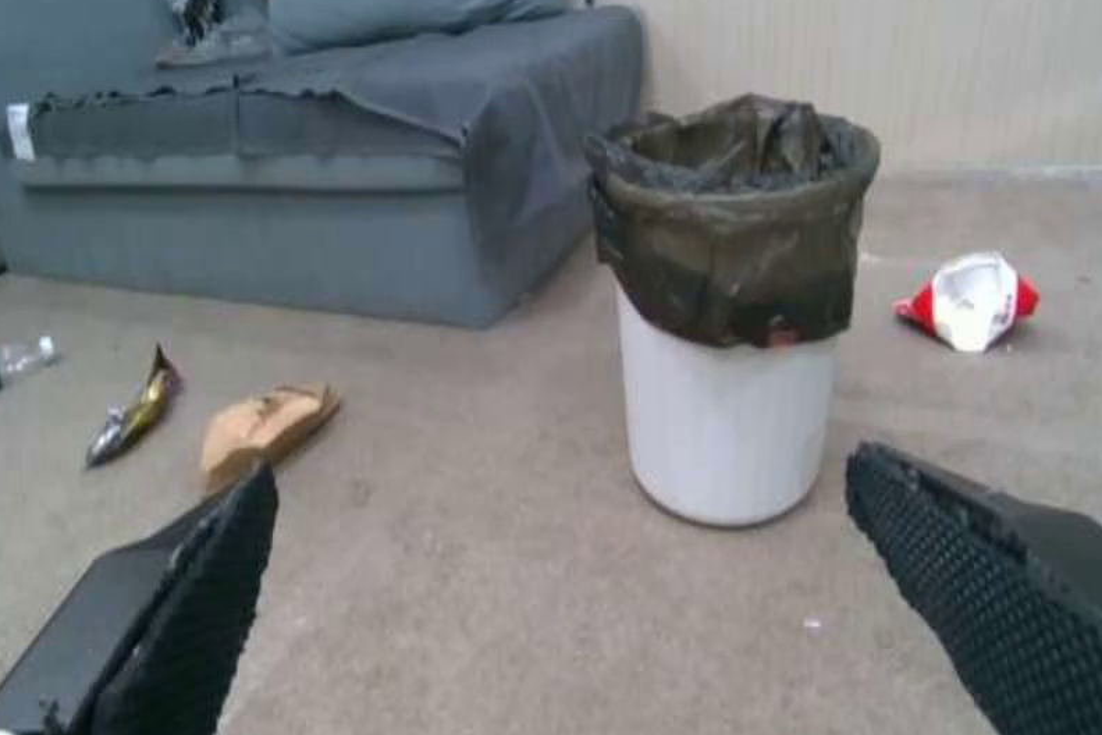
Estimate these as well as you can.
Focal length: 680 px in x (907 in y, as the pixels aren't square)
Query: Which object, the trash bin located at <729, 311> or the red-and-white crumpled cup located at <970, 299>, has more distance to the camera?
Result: red-and-white crumpled cup
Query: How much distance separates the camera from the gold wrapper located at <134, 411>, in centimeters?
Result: 90.4
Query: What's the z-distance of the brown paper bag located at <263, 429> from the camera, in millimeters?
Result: 814
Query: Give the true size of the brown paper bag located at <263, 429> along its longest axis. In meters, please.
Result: 0.181
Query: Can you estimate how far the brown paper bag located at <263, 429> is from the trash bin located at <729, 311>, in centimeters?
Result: 54.7
